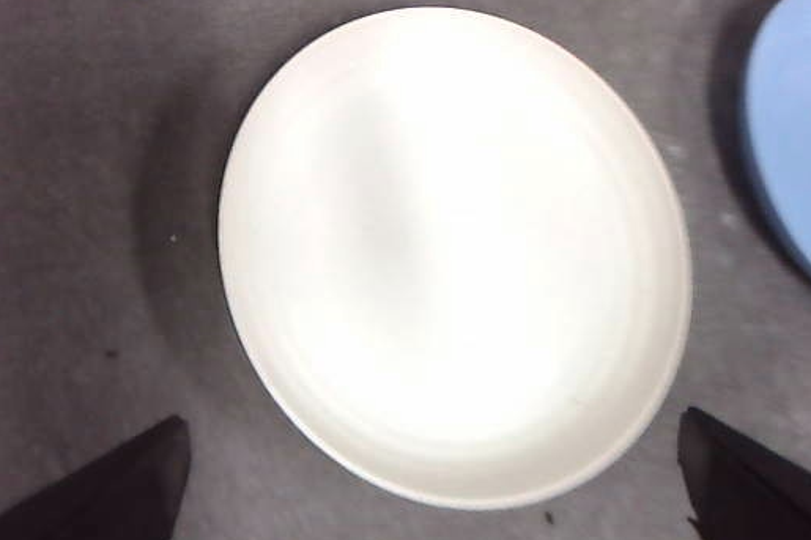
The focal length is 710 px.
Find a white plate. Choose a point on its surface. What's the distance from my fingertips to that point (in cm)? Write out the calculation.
Where the fingertips would meet: at (442, 432), depth ~ 12.3 cm
White plate: at (454, 255), depth ~ 30.9 cm
Forward = object depth - fingertip depth = 30.9 - 12.3 = 18.6 cm
Right of the fingertips ~ 0.6 cm
Down from the fingertips ~ -3.2 cm
Straight-line distance = sqrt(forward**2 + right**2 + down**2) = sqrt(18.6**2 + 0.6**2 + (-3.2)**2) = 18.9 cm
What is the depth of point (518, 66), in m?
0.327
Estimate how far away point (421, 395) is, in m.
0.288
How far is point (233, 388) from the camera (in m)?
0.269
